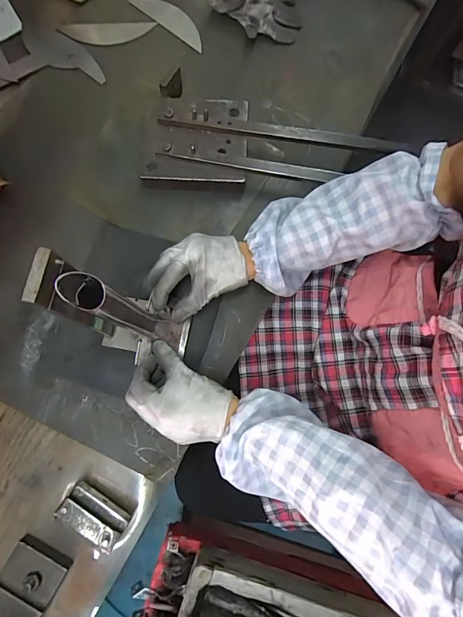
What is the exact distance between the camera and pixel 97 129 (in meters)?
0.506

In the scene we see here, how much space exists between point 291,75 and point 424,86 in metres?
1.037

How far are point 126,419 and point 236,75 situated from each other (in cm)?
51.1

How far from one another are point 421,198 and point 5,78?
1.965 feet

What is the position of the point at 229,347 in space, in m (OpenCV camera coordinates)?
(-0.003, 0.050, 0.467)

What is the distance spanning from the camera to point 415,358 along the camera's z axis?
388 mm

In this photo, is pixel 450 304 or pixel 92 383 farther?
pixel 92 383

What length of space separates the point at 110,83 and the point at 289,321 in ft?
1.420

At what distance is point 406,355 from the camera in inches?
15.55

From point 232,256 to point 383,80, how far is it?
381mm

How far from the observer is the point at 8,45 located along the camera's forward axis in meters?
0.539

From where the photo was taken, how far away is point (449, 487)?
0.437 meters

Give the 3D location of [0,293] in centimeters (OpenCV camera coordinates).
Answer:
(-29.6, -1.9, 46.3)

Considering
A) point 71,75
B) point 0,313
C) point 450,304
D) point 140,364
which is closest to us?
point 450,304

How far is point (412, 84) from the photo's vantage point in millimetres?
1268

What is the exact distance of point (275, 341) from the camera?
0.525 m

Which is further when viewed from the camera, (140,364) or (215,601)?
(215,601)

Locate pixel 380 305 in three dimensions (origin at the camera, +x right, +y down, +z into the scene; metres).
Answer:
(0.187, -0.003, 0.462)

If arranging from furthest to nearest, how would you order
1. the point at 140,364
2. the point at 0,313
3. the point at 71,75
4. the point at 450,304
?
the point at 71,75 → the point at 0,313 → the point at 140,364 → the point at 450,304

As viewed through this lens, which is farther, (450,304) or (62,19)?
(62,19)

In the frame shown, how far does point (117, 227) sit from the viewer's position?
0.487 metres

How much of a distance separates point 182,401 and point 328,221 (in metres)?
0.253

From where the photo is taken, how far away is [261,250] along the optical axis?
422 millimetres
